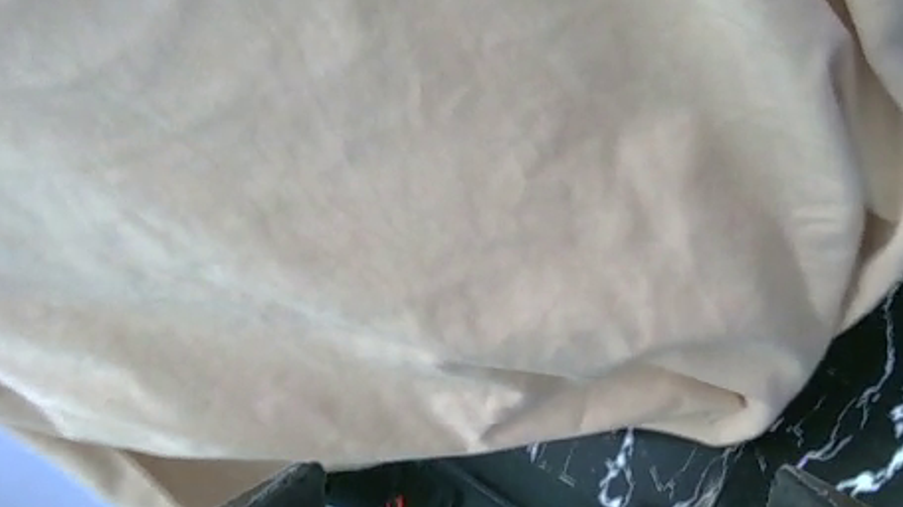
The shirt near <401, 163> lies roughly 9.5 centimeters from the fingertips.
